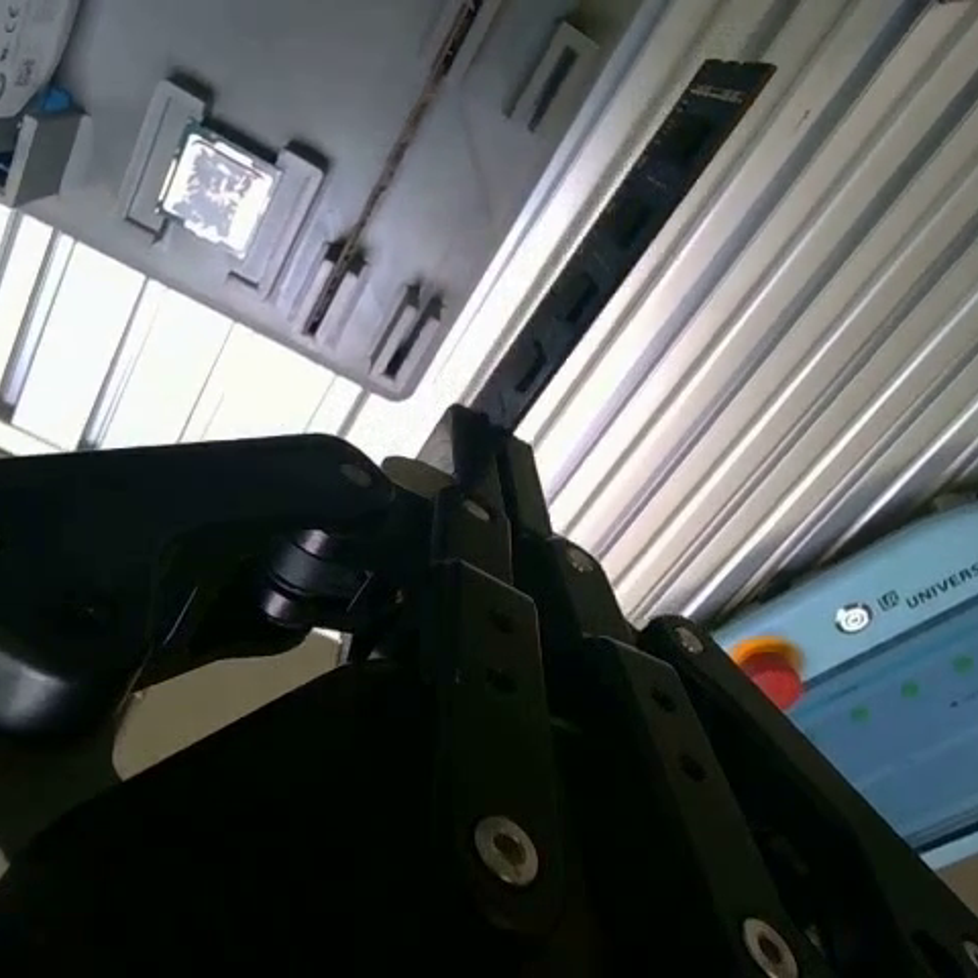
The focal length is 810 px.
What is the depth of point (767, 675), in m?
0.37
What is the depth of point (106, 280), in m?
0.34
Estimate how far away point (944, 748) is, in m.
0.42
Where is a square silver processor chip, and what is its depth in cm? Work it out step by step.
Position in the image: (219, 188)
Edge pixels: (173, 168), (262, 215)
Apparent size = sqrt((262 - 173)^2 + (215 - 168)^2) = 101 px
Physical size ≈ 3.6 cm
Depth = focal length * physical size / apparent size = 810 * 3.6 / 101 = 28.9 cm
